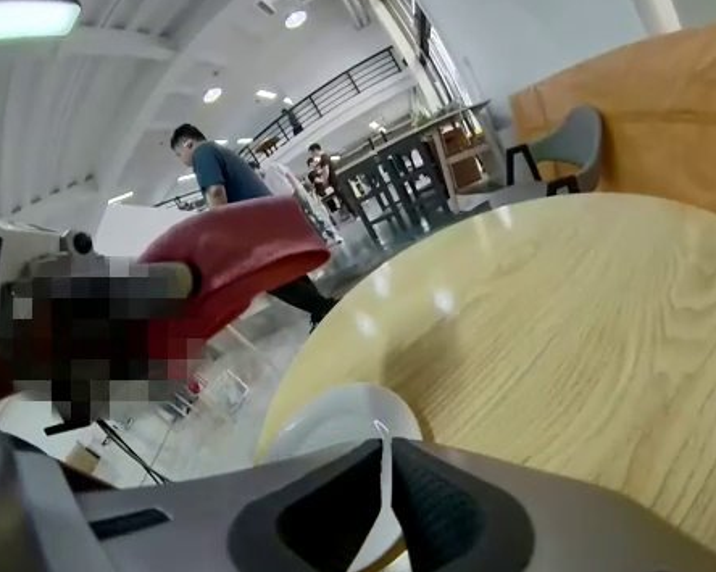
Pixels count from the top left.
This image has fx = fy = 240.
The plate is how far from the camera? Measure in centimeters. Answer in JSON.
=> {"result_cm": 19.7}
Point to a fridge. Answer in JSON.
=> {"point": null}
